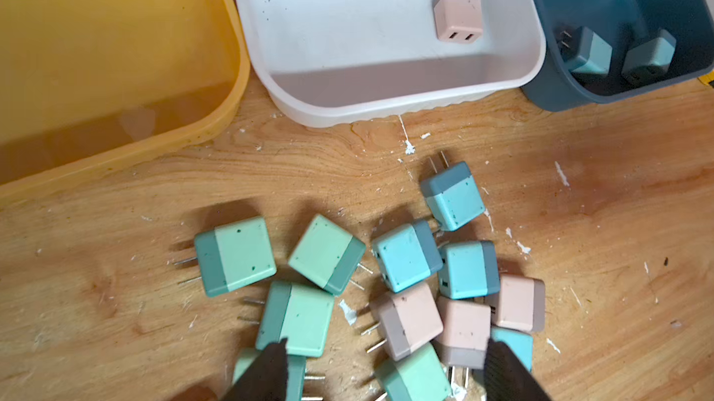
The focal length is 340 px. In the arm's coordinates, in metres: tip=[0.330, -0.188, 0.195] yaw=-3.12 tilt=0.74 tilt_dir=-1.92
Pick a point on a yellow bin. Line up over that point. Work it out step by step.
Yellow bin: pixel (73, 53)
Where the gripper would land: (315, 290)
Error right in the image ≈ -0.173 m
Error up in the image ≈ 0.155 m
Image right, in the arm's axes = (cos(yaw), sin(yaw)) = (cos(-3.12), sin(-3.12)) = (-1.000, -0.022)
Image up, in the arm's axes = (-sin(yaw), cos(yaw)) = (0.022, -1.000)
Move = error right × image right + error up × image up = -0.173 × (-1.000, -0.022) + 0.155 × (0.022, -1.000) = (0.176, -0.151) m
Goal = tip + move = (0.330, -0.188) + (0.176, -0.151) = (0.506, -0.339) m
Distance to move = √(0.176² + (-0.151)²) = 0.232 m
Lined up before moving (within 0.02 m)? 0.232 ≥ 0.02, so no
